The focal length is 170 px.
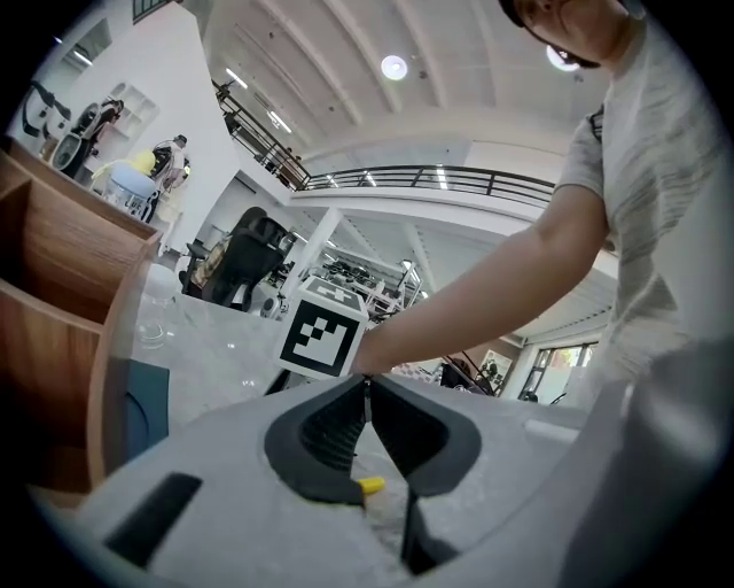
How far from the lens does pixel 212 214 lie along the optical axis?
342.6 cm

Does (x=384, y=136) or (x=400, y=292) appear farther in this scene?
(x=384, y=136)

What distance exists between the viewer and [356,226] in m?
4.30

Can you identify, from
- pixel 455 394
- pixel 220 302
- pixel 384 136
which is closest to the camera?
pixel 455 394

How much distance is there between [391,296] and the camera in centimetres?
227.6

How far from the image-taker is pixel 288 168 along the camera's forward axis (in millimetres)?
4410

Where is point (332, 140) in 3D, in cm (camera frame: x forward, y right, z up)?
(422.9, -109.1, 444.6)

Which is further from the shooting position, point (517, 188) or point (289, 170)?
point (289, 170)

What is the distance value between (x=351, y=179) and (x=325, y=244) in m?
1.84

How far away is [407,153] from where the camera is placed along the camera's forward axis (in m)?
3.32

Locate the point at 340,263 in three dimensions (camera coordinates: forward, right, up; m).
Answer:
(3.030, -0.501, 0.441)

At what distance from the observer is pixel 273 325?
536 millimetres

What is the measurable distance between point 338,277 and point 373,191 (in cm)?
166.7

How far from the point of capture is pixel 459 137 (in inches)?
103.15

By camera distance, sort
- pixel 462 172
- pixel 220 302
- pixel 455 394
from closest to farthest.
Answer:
pixel 455 394
pixel 220 302
pixel 462 172

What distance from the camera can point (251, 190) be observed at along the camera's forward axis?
13.147 feet

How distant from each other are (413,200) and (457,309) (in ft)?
8.84

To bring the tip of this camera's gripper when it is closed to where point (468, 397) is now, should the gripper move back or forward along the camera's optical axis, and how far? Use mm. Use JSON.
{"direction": "back", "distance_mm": 45}

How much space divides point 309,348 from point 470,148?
4243 millimetres

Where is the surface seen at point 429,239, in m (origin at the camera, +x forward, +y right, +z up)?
(3.210, 1.193, 0.954)

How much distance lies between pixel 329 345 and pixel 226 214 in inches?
221.55

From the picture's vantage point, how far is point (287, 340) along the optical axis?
5.00 inches

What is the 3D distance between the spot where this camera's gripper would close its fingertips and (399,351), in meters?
0.07

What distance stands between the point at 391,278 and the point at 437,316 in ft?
8.49

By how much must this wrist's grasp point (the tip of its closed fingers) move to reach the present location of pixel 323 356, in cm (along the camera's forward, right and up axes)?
(2.3, -4.4, -0.2)

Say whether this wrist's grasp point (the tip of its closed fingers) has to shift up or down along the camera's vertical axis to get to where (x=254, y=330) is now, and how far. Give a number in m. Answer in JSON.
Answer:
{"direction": "down", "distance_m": 0.064}

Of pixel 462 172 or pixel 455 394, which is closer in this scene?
pixel 455 394
